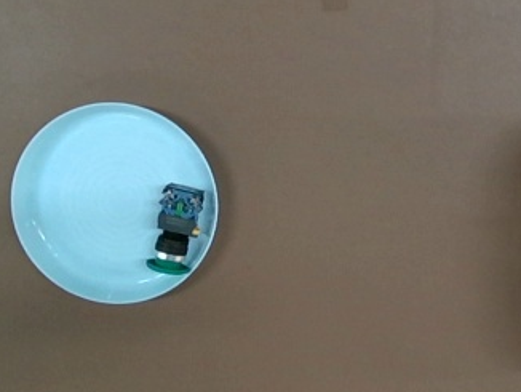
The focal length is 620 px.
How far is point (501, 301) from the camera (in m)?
0.608
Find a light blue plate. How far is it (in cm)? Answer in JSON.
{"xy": [93, 172], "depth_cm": 56.9}
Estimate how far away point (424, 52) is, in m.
0.572
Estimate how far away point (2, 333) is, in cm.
58.8
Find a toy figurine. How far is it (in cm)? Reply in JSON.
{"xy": [182, 204], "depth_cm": 55.0}
